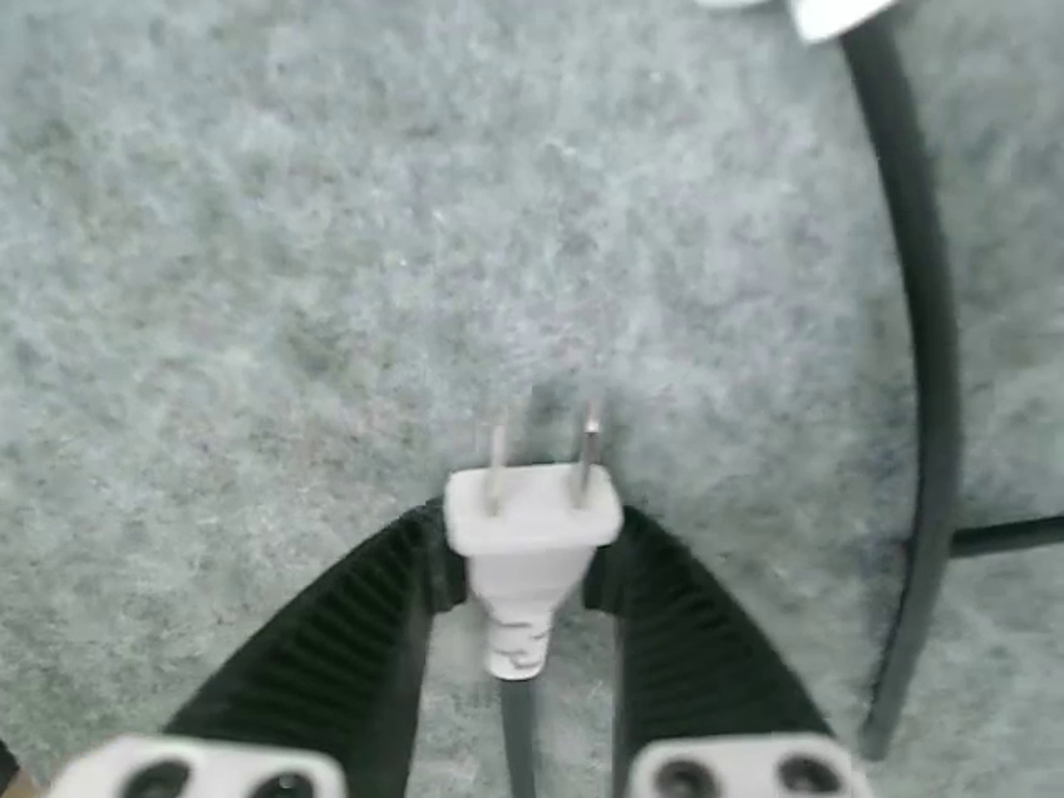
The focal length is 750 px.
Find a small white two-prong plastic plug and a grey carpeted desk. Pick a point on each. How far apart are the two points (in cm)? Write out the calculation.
Small white two-prong plastic plug: pixel (527, 529), depth ≈ 10.5 cm
Grey carpeted desk: pixel (250, 251), depth ≈ 10.2 cm
Difference in the image plane ≈ 5.4 cm
Depth difference = 10.5 - 10.2 = 0.3 cm
Distance = √(difference in the image plane² + depth difference²) = √(5.4² + 0.3²) = 5.4 cm
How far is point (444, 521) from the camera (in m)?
0.113
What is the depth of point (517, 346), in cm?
10.9
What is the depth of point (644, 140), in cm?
9.6
